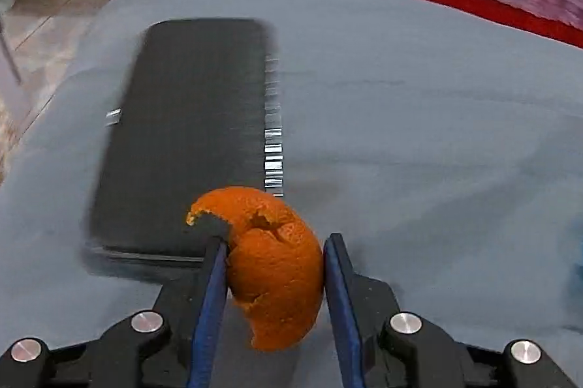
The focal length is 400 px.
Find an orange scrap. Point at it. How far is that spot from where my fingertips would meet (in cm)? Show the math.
Where the fingertips would meet: at (273, 254), depth: about 13.1 cm
Orange scrap: at (276, 256), depth: about 10.6 cm
Ahead = object depth - fingertip depth = 10.6 - 13.1 = -2.5 cm
Right of the fingertips: about 0.1 cm
Down from the fingertips: about -0.6 cm
Distance = sqrt(ahead^2 + right^2 + down^2) = sqrt((-2.5)^2 + 0.1^2 + (-0.6)^2) = 2.6 cm
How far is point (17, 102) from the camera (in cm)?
83.3
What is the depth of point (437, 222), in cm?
17.6
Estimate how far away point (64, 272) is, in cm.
15.7
